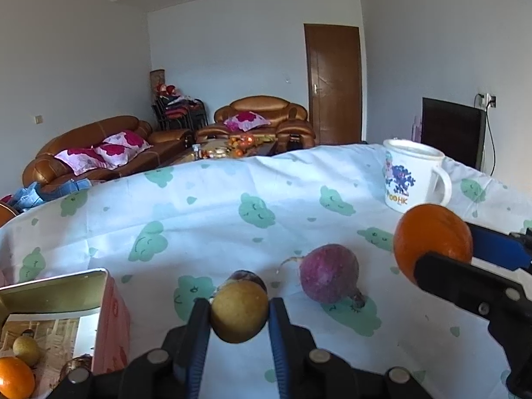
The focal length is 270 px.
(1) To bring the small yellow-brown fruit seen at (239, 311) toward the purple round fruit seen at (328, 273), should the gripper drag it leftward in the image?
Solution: no
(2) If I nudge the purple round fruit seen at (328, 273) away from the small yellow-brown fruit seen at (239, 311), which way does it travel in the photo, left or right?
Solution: right
